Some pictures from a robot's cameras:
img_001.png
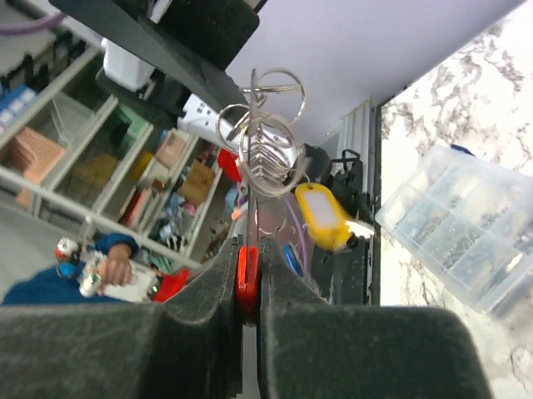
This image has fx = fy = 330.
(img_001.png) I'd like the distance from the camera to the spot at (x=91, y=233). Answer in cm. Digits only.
202.2

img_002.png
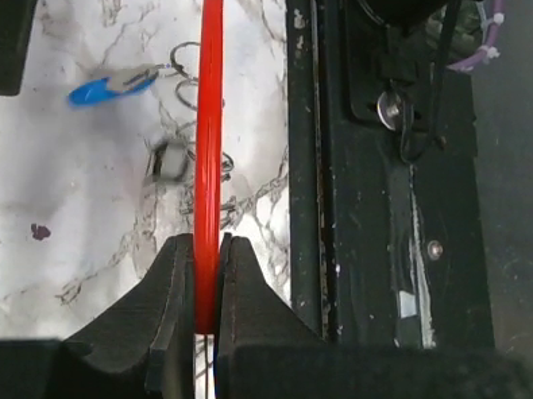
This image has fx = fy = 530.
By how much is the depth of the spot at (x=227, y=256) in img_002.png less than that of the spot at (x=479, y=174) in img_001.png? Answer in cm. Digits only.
23.8

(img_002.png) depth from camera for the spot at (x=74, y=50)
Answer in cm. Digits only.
27.8

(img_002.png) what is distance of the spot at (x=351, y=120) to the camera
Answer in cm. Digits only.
35.2

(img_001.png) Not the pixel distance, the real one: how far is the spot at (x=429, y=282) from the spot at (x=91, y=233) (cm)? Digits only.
208.3

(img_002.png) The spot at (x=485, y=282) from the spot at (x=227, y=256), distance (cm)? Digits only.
30.0

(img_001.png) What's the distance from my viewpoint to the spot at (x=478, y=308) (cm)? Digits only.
30.4

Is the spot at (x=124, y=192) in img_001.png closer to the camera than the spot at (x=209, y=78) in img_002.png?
no

